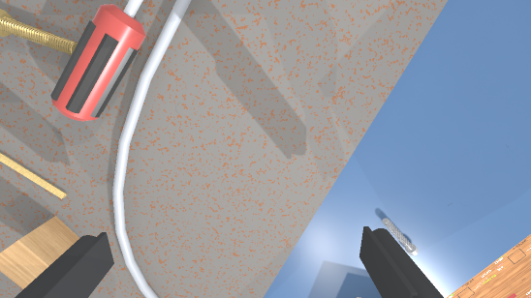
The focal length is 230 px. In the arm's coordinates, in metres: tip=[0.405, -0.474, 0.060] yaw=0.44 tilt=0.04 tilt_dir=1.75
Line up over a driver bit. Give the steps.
Driver bit: pixel (11, 163)
Spot straight below the gripper: (241, 209)
Error right in the picture ≈ -0.113 m
Error up in the picture ≈ 0.031 m
Picture right, in the arm's axes = (cos(yaw), sin(yaw)) = (cos(0.44), sin(0.44)) = (0.905, 0.426)
Picture up, in the arm's axes = (-sin(yaw), cos(yaw)) = (-0.426, 0.905)
Move = error right × picture right + error up × picture up = -0.113 × (0.905, 0.426) + 0.031 × (-0.426, 0.905) = (-0.115, -0.020) m
Target = tip + move = (0.405, -0.474) + (-0.115, -0.020) = (0.290, -0.494) m
Length of the move = √((-0.115)² + (-0.020)²) = 0.117 m
Lined up to begin with (within 0.02 m)? 0.117 ≥ 0.02, so no
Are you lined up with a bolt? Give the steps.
Bolt: pixel (400, 237)
Spot straight below the gripper: (241, 209)
Error right in the picture ≈ 0.093 m
Error up in the picture ≈ -0.019 m
Picture right, in the arm's axes = (cos(yaw), sin(yaw)) = (cos(0.44), sin(0.44)) = (0.905, 0.426)
Picture up, in the arm's axes = (-sin(yaw), cos(yaw)) = (-0.426, 0.905)
Move = error right × picture right + error up × picture up = 0.093 × (0.905, 0.426) + (-0.019) × (-0.426, 0.905) = (0.092, 0.022) m
Target = tip + move = (0.405, -0.474) + (0.092, 0.022) = (0.497, -0.452) m
Length of the move = √(0.092² + 0.022²) = 0.095 m
Lined up (within 0.02 m)? 0.095 ≥ 0.02, so no
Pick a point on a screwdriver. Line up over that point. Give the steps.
Screwdriver: pixel (109, 45)
Spot straight below the gripper: (241, 209)
Error right in the picture ≈ -0.047 m
Error up in the picture ≈ 0.083 m
Picture right, in the arm's axes = (cos(yaw), sin(yaw)) = (cos(0.44), sin(0.44)) = (0.905, 0.426)
Picture up, in the arm's axes = (-sin(yaw), cos(yaw)) = (-0.426, 0.905)
Move = error right × picture right + error up × picture up = -0.047 × (0.905, 0.426) + 0.083 × (-0.426, 0.905) = (-0.078, 0.055) m
Target = tip + move = (0.405, -0.474) + (-0.078, 0.055) = (0.327, -0.419) m
Length of the move = √((-0.078)² + 0.055²) = 0.095 m
Lined up to begin with (within 0.02 m)? 0.095 ≥ 0.02, so no
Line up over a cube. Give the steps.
Cube: pixel (35, 252)
Spot straight below the gripper: (241, 209)
Error right in the picture ≈ -0.096 m
Error up in the picture ≈ -0.008 m
Picture right, in the arm's axes = (cos(yaw), sin(yaw)) = (cos(0.44), sin(0.44)) = (0.905, 0.426)
Picture up, in the arm's axes = (-sin(yaw), cos(yaw)) = (-0.426, 0.905)
Move = error right × picture right + error up × picture up = -0.096 × (0.905, 0.426) + (-0.008) × (-0.426, 0.905) = (-0.083, -0.048) m
Target = tip + move = (0.405, -0.474) + (-0.083, -0.048) = (0.322, -0.522) m
Length of the move = √((-0.083)² + (-0.048)²) = 0.096 m
Lined up to begin with (within 0.02 m)? 0.096 ≥ 0.02, so no
